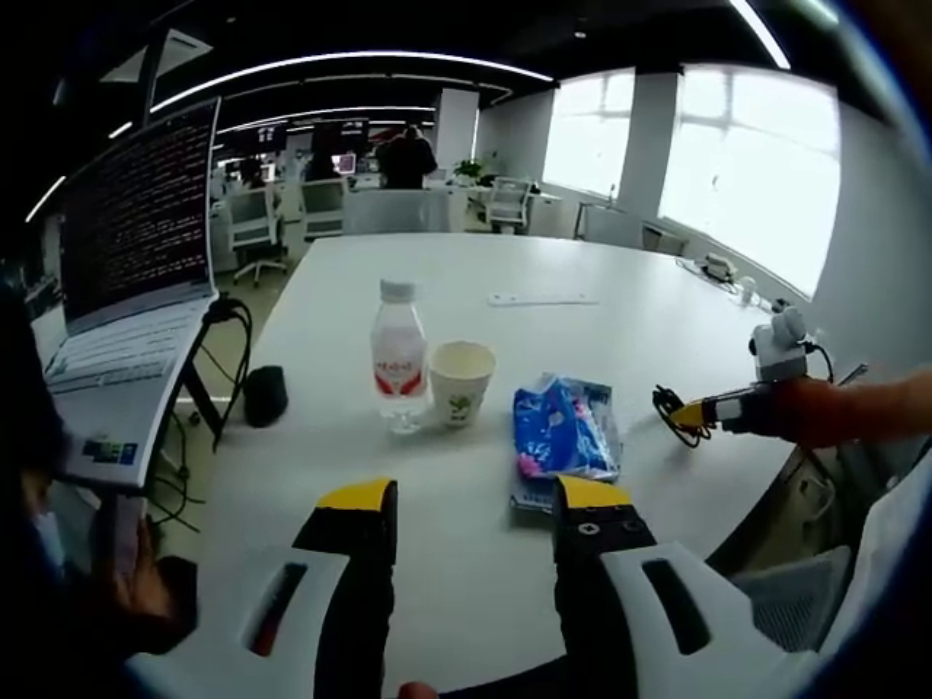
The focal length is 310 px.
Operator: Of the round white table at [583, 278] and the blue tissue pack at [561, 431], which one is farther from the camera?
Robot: The round white table
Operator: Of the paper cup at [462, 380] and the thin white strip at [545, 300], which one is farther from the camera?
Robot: The thin white strip
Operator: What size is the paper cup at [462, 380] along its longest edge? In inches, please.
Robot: Around 3.8in
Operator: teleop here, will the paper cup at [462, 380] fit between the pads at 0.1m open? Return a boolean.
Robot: True
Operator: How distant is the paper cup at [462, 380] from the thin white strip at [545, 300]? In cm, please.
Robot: Around 43.5cm
